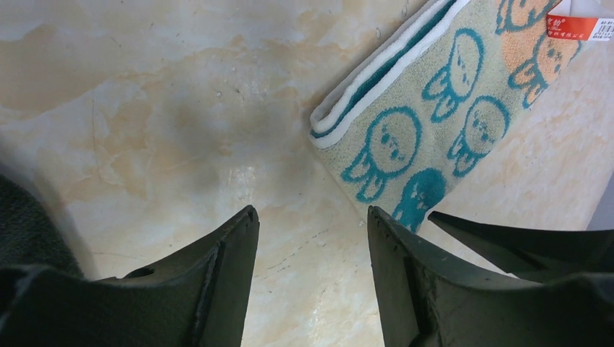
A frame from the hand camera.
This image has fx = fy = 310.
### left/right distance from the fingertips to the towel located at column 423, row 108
Roughly 0.075 m to the right.

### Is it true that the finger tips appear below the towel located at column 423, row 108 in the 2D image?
Yes.

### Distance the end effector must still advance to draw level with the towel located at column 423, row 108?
About 0.088 m, forward only.

